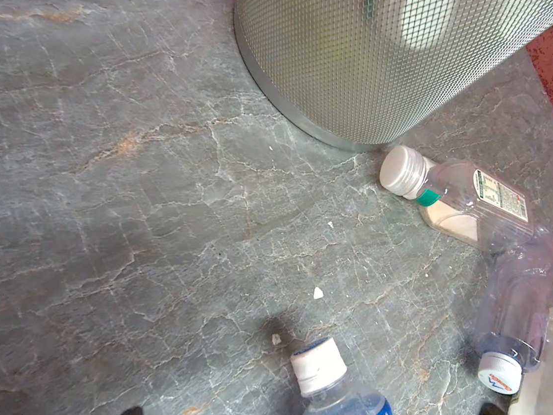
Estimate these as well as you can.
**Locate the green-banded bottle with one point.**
<466, 197>

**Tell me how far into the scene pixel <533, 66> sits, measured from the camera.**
24.1 inches from the camera.

